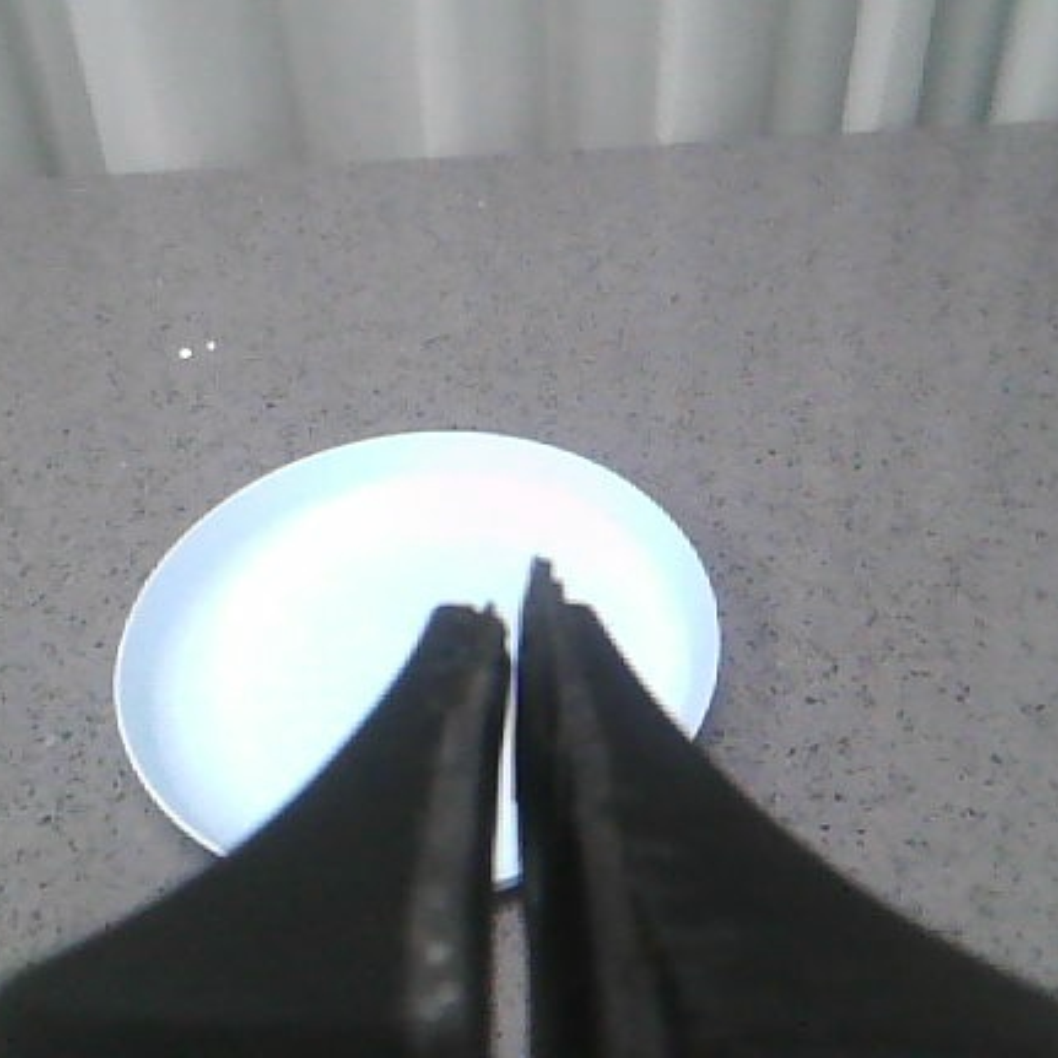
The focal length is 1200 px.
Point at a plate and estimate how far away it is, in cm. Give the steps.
Pixel: (281, 617)
Edges: (117, 691), (690, 544)
Size in the image = √((690 - 117)² + (691 - 544)²) = 592 px
Physical size ≈ 18.5 cm
Distance from the camera = focal length · physical size / size in the image = 1200 · 18.5 / 592 = 37.5 cm
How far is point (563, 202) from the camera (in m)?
0.63
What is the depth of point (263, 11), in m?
0.64
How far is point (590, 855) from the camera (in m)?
0.07
